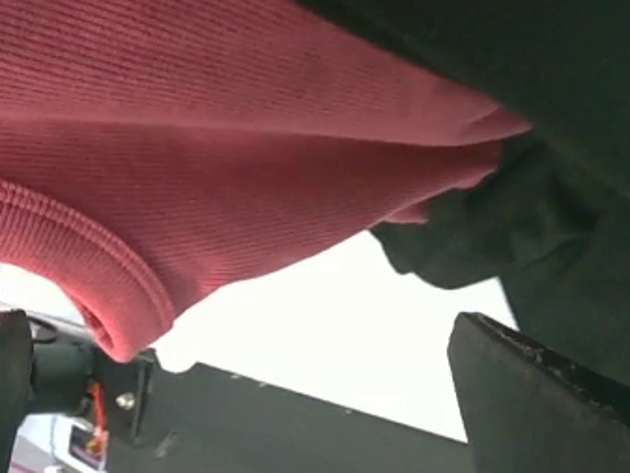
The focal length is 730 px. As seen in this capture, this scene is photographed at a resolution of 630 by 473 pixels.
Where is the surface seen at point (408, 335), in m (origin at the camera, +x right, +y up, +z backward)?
(0.054, -0.058, -0.436)

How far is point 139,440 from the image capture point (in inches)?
23.60

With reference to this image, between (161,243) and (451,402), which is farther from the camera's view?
(451,402)

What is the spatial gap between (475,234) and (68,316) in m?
0.458

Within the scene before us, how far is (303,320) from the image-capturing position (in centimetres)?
49.3

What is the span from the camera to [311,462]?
0.472 meters

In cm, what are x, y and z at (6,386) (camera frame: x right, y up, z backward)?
(-5.8, -2.8, -13.2)

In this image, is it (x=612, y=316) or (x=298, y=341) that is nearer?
(x=612, y=316)

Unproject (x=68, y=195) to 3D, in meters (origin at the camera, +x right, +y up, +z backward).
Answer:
(-0.054, 0.009, -0.155)

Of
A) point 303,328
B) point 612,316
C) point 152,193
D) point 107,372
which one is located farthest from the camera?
point 107,372

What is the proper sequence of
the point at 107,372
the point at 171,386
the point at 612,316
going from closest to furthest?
the point at 612,316
the point at 171,386
the point at 107,372

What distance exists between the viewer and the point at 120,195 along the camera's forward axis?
0.165 meters

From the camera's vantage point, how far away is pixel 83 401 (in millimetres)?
642

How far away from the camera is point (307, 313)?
0.493m

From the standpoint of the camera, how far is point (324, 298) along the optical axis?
48.4 cm

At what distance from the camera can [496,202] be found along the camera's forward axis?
38.9 cm

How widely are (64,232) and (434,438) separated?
0.308 meters

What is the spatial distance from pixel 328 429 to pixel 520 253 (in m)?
0.170

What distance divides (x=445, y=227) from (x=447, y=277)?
28 mm

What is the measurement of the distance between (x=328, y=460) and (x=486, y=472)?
345 millimetres

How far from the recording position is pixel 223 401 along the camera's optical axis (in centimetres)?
53.6

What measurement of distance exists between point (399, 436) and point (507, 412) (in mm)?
320

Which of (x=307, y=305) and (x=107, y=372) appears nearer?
(x=307, y=305)
